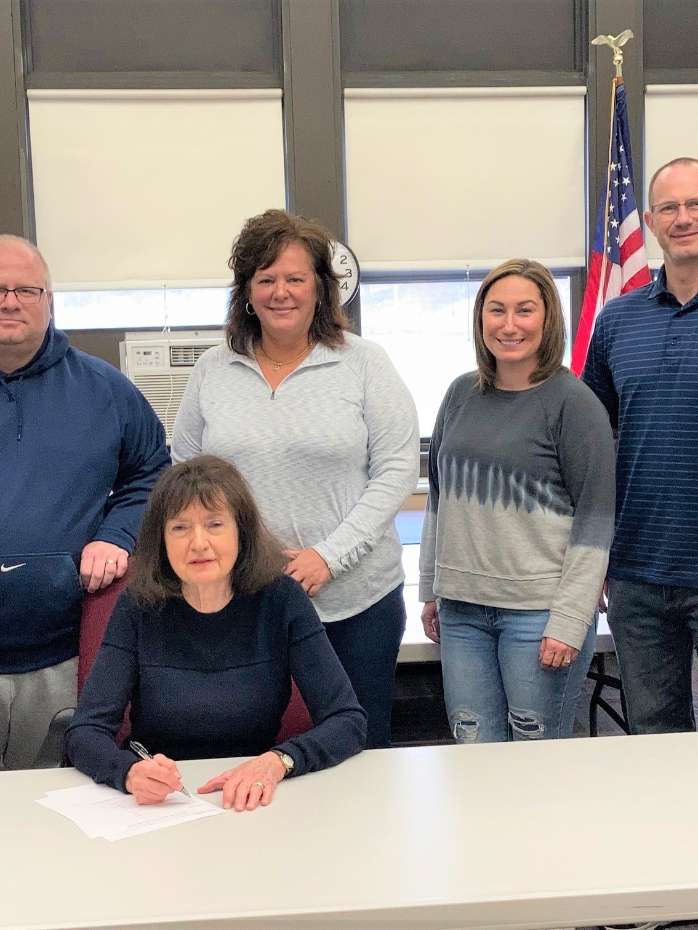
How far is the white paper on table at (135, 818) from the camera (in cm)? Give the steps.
Endpoints: (45, 795), (224, 811)
Real size ≈ 26.1 cm
Apparent size = sqrt((224 - 45)^2 + (811 - 795)^2) = 180 px
Focal length ≈ 1010 px
Depth = focal length * real size / apparent size = 1010 * 26.1 / 180 = 146.4 cm
